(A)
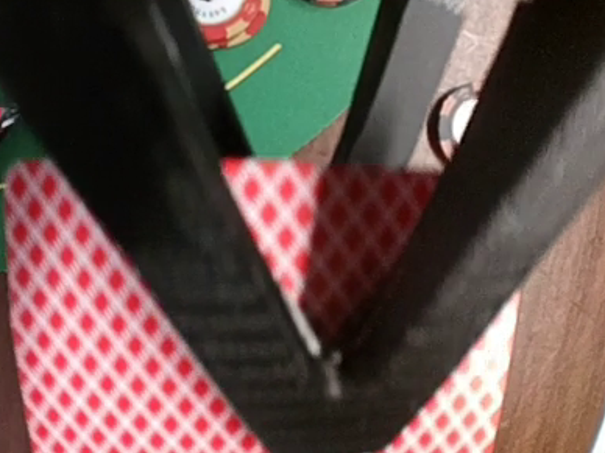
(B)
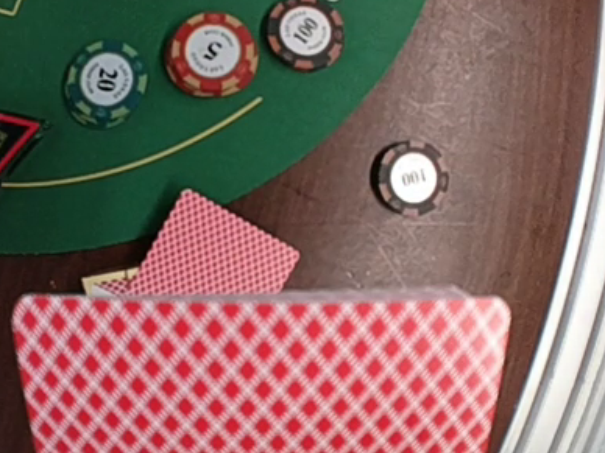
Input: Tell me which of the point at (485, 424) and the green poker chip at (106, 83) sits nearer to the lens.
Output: The point at (485, 424).
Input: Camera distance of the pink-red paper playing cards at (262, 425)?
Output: 6.3 centimeters.
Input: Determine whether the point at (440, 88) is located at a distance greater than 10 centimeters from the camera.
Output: Yes.
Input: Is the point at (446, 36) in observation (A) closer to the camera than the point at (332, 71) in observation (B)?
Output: Yes.
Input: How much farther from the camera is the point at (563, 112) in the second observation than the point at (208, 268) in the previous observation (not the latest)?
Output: 25.2 centimeters.
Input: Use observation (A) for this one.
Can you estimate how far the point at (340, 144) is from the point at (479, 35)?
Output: 15.3 centimeters.
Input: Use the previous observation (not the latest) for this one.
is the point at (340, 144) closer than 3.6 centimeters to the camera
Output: No.
